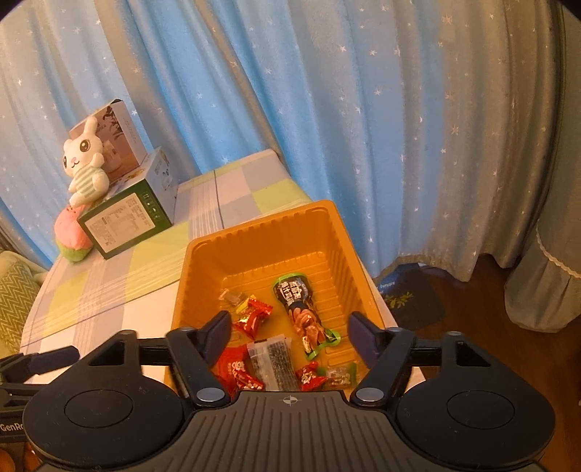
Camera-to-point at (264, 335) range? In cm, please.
31.4 cm
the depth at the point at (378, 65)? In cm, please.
59.3 cm
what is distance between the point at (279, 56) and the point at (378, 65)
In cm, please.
27.4 cm
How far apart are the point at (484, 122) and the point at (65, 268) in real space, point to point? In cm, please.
133.0 cm
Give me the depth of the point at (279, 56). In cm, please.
59.2 cm
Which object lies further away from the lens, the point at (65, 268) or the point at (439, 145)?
the point at (439, 145)
